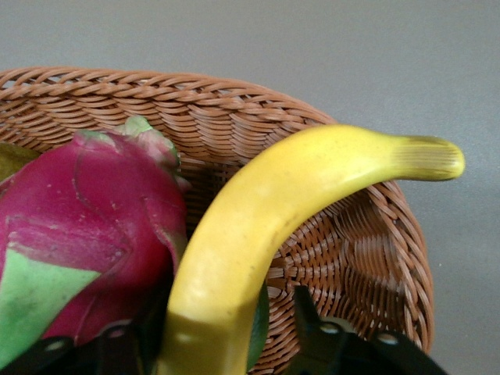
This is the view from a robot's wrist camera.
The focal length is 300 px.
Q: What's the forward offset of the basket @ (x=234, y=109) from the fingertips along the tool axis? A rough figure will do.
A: 1 cm
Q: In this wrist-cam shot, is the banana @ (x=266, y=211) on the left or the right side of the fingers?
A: right
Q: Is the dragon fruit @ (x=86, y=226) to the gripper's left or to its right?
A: left
